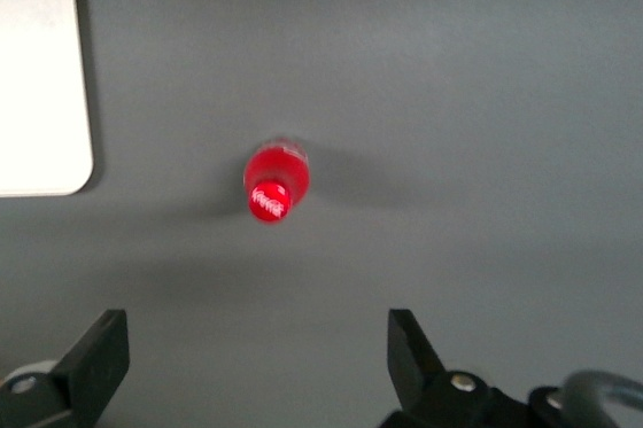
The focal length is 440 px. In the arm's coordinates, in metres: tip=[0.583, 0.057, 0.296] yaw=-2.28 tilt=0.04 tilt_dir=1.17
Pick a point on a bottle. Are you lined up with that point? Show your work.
Bottle: pixel (277, 171)
Going straight down, the gripper lands at: (273, 219)
Error right in the image ≈ 0.002 m
Error up in the image ≈ 0.027 m
Image right, in the arm's axes = (cos(yaw), sin(yaw)) = (cos(-2.28), sin(-2.28)) = (-0.651, -0.759)
Image up, in the arm's axes = (-sin(yaw), cos(yaw)) = (0.759, -0.651)
Move = error right × image right + error up × image up = 0.002 × (-0.651, -0.759) + 0.027 × (0.759, -0.651) = (0.019, -0.019) m
Goal = tip + move = (0.583, 0.057) + (0.019, -0.019) = (0.602, 0.038) m
Distance to move = √(0.019² + (-0.019)²) = 0.027 m
Lined up (within 0.02 m)? 0.027 ≥ 0.02, so no
